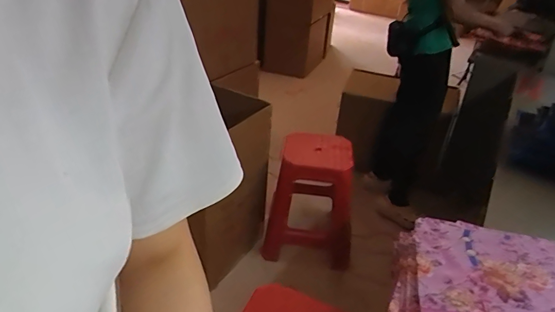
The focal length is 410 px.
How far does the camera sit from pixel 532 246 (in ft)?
1.992

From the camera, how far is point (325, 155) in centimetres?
173.6

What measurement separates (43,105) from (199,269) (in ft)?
0.797

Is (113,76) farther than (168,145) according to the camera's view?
No

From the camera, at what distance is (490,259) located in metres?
0.579

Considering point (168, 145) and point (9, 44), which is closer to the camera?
point (9, 44)

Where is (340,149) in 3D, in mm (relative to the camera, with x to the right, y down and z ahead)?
(274, -30, 1784)

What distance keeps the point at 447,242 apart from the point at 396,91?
1670 mm

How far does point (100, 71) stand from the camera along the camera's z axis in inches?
8.01

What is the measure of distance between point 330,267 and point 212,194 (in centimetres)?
153.8

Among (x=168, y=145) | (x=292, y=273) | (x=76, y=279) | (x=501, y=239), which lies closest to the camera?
(x=76, y=279)

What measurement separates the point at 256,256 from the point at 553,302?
1350 millimetres

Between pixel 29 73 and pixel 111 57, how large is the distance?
0.044 m

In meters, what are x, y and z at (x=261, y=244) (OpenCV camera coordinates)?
(-0.071, 0.388, 1.789)

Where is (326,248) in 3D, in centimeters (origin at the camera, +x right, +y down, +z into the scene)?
(21.7, 41.3, 181.9)

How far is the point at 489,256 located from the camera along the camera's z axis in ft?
1.921

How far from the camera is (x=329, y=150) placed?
5.798 ft

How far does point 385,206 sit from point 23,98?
6.751ft

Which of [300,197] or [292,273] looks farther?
[300,197]

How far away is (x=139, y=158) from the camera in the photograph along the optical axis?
10.01 inches

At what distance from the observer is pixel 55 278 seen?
0.187 meters

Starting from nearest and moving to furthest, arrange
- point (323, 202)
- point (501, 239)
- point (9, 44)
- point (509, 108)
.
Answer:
point (9, 44) → point (501, 239) → point (509, 108) → point (323, 202)

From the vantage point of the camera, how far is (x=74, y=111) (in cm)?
19.5
